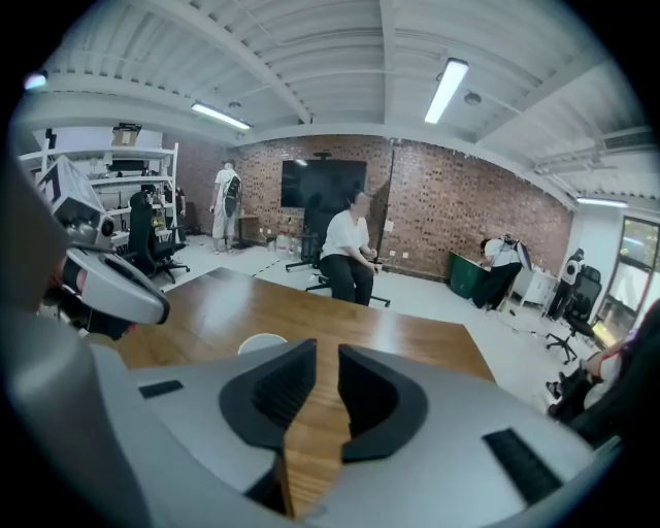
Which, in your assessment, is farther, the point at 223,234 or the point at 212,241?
the point at 212,241

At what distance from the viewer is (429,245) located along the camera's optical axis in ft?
8.126

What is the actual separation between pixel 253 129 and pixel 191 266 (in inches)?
128.27

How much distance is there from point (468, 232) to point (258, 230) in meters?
4.321

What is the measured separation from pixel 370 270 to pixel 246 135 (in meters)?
4.061

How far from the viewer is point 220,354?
25.8 centimetres

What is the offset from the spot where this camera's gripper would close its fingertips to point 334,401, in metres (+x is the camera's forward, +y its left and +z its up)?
(0.106, -0.019, -0.189)

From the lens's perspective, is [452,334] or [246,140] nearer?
[452,334]

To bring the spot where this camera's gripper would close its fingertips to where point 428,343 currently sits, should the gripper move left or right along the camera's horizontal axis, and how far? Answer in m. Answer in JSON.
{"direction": "right", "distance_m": 0.276}

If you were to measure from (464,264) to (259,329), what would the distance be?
2.823 m

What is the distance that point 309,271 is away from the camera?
97.04 inches

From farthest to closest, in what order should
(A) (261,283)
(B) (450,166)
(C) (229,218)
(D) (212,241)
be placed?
(D) (212,241) > (C) (229,218) > (B) (450,166) > (A) (261,283)

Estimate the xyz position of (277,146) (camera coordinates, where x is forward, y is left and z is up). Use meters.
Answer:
(2.778, 1.042, 2.394)

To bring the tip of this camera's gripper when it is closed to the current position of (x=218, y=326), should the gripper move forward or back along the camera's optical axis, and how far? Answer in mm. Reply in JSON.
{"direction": "forward", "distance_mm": 220}

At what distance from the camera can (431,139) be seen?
6.479ft

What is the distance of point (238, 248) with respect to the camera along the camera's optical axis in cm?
320.5

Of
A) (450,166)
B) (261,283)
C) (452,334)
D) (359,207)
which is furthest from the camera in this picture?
(450,166)

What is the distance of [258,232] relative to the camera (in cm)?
346.4

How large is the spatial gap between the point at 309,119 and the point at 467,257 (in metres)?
3.975

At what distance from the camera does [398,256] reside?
2.695 m

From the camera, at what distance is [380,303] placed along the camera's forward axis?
1.808 meters

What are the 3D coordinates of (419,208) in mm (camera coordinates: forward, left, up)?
(2381, -1574, 889)

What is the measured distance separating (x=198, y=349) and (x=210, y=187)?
494.2cm

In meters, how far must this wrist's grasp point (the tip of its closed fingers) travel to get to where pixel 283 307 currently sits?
0.366

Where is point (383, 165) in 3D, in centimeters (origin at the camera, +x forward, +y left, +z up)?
(236.6, -96.0, 164.1)

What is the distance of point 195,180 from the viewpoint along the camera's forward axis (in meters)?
3.648
